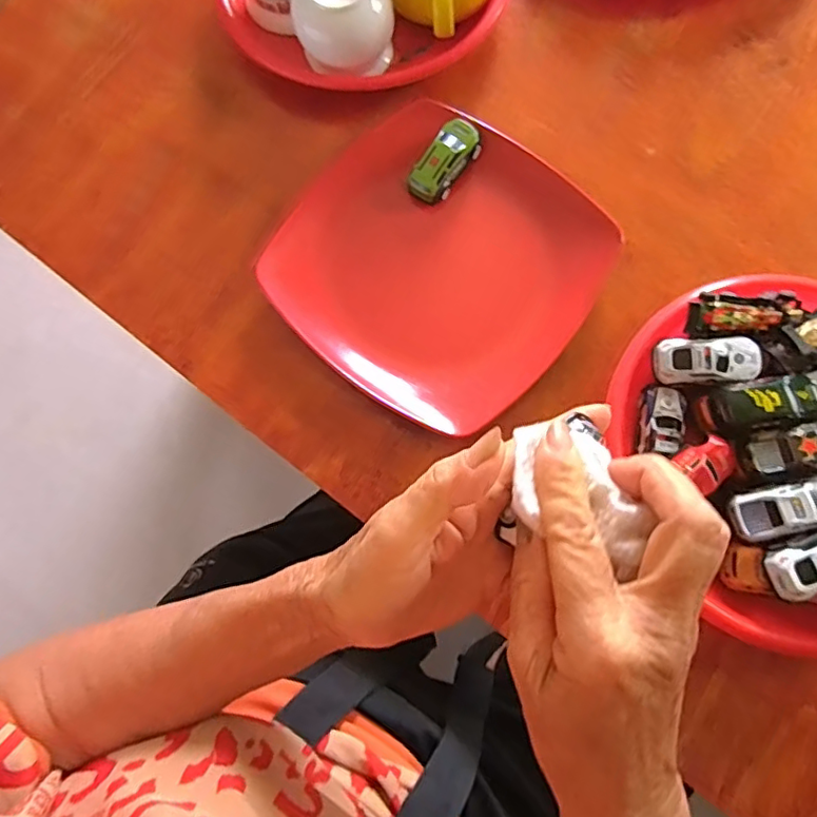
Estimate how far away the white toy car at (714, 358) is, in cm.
37.9
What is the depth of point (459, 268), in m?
0.41
